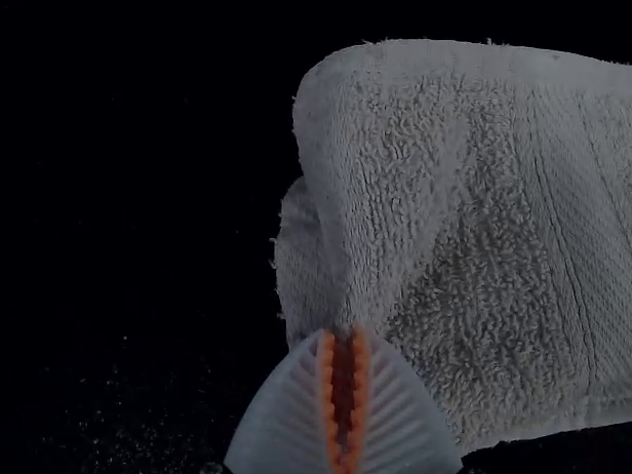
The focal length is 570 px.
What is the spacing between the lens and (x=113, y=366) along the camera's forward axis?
0.149 meters

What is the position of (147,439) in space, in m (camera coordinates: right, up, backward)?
(-0.049, -0.057, -0.144)

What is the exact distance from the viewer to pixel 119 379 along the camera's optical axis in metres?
0.148

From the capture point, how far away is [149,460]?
0.143m

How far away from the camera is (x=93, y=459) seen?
0.143 meters

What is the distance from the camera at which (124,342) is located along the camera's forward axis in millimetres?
150

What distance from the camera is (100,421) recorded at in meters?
0.145

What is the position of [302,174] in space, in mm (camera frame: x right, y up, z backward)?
(-4, 17, -159)

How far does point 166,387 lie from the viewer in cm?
14.8

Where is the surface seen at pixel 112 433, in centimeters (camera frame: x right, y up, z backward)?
(-6.0, -5.6, -14.4)

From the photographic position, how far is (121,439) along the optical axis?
144mm

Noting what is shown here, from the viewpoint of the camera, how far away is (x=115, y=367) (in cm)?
14.9
